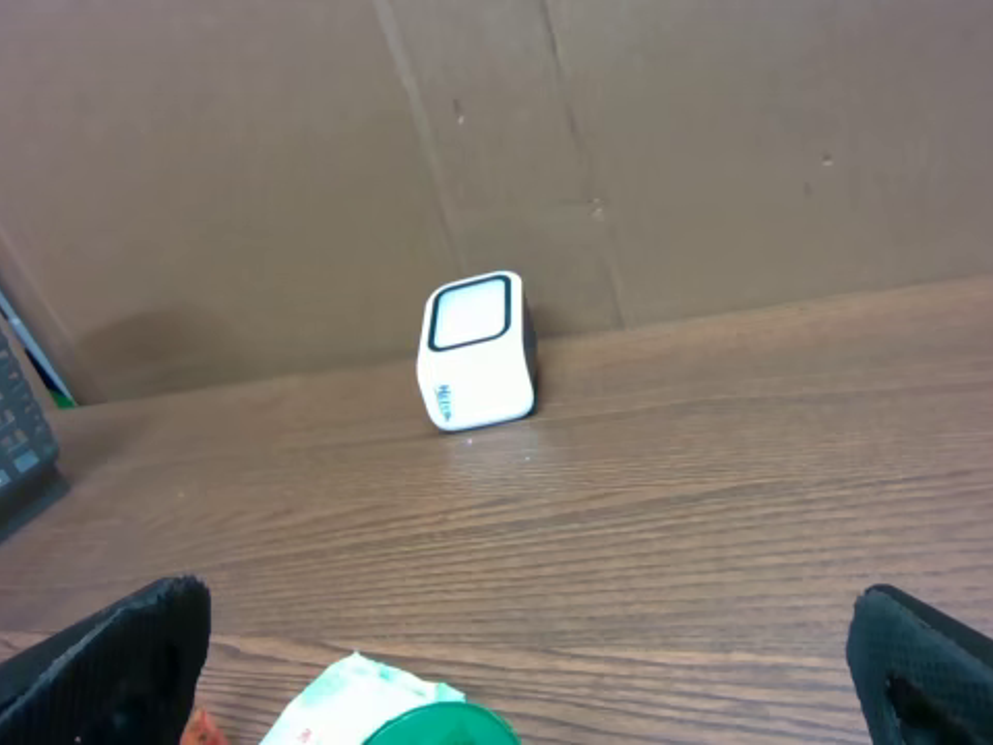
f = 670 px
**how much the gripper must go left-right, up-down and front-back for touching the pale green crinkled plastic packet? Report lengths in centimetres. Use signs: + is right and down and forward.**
-7.5, +17.6, +13.2

